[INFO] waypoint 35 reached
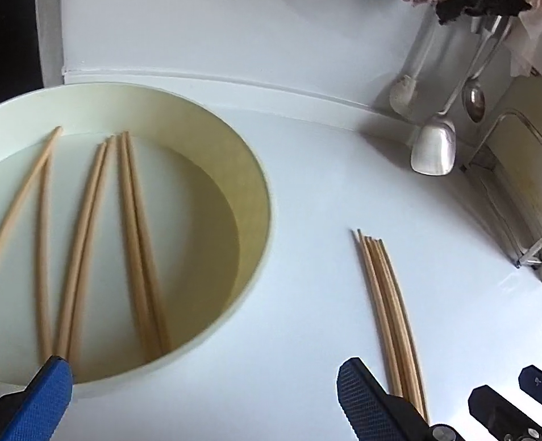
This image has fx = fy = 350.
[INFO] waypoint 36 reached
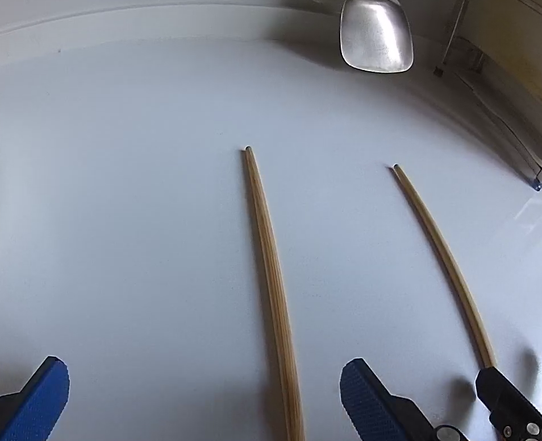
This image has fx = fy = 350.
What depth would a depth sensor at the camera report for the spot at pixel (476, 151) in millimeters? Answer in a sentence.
Measured from the camera, the spot at pixel (476, 151) is 299 mm away.
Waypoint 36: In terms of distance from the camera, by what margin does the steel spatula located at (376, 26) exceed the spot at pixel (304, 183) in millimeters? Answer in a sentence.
The steel spatula located at (376, 26) is farther from the camera than the spot at pixel (304, 183) by 93 mm.
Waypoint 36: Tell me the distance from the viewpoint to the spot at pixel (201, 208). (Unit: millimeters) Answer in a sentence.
Along the camera's viewing axis, the spot at pixel (201, 208) is 184 mm out.
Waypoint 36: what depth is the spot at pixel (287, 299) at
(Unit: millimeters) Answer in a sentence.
The camera sees the spot at pixel (287, 299) at a depth of 158 mm.
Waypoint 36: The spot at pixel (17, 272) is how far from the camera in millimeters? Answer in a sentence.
The estimated depth of the spot at pixel (17, 272) from the camera is 138 mm.
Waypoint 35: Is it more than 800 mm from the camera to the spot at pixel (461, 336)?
Nope
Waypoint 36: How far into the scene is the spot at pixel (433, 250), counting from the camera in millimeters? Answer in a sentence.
The spot at pixel (433, 250) lies at roughly 199 mm from the camera.
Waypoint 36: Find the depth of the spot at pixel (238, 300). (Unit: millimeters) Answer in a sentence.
Seen from the camera, the spot at pixel (238, 300) lies at a depth of 153 mm.
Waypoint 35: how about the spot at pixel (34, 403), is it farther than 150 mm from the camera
Nope
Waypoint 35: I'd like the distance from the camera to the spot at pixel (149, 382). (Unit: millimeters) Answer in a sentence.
The spot at pixel (149, 382) is at a depth of 209 mm.
